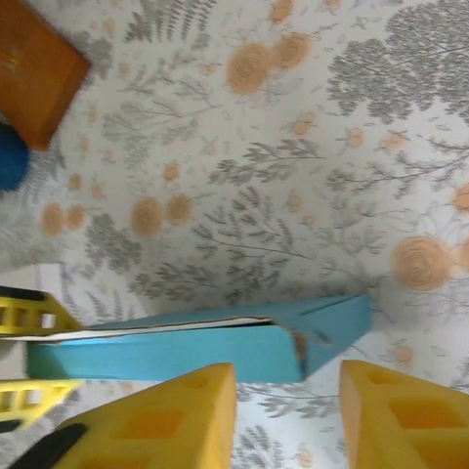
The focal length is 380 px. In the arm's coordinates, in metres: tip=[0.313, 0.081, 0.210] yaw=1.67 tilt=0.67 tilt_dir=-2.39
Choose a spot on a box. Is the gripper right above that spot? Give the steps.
Box: pixel (192, 347)
Going straight down, the gripper lands at: (405, 302)
Error right in the picture ≈ -0.082 m
Error up in the picture ≈ -0.012 m
Picture right, in the arm's axes = (cos(yaw), sin(yaw)) = (cos(1.67), sin(1.67)) = (-0.099, 0.995)
Picture up, in the arm's axes = (-sin(yaw), cos(yaw)) = (-0.995, -0.099)
Move = error right × picture right + error up × picture up = -0.082 × (-0.099, 0.995) + (-0.012) × (-0.995, -0.099) = (0.020, -0.080) m
Target = tip + move = (0.313, 0.081) + (0.020, -0.080) = (0.333, 0.001) m
Length of the move = √(0.020² + (-0.080)²) = 0.082 m
Lined up (within 0.02 m)? 0.082 ≥ 0.02, so no
